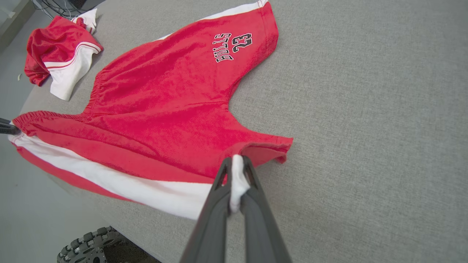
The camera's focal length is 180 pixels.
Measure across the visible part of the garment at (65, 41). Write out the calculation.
Real size ≈ 21.8 cm
Edges: (37, 85), (86, 12)
Apparent size = sqrt((86 - 37)^2 + (85 - 12)^2) = 88 px
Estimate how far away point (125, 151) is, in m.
0.22
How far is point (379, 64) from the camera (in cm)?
21.0
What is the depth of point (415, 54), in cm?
20.5
